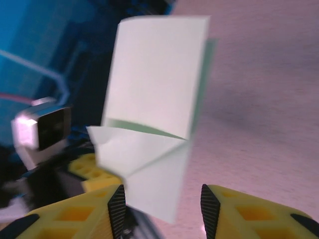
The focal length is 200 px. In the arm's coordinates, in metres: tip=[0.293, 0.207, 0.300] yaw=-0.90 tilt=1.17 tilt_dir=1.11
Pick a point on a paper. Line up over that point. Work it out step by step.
Paper: pixel (159, 84)
Where the gripper would land: (311, 218)
Gap right in the image ≈ -0.023 m
Gap up in the image ≈ 0.093 m
Image right, in the arm's axes = (cos(yaw), sin(yaw)) = (cos(-0.90), sin(-0.90)) = (0.622, -0.783)
Image up, in the arm's axes = (-sin(yaw), cos(yaw)) = (0.783, 0.622)
Move = gap right × image right + gap up × image up = -0.023 × (0.622, -0.783) + 0.093 × (0.783, 0.622) = (0.059, 0.076) m
Goal = tip + move = (0.293, 0.207) + (0.059, 0.076) = (0.352, 0.283) m
Length of the move = √(0.059² + 0.076²) = 0.096 m
Already lined up (within 0.02 m)? 0.096 ≥ 0.02, so no
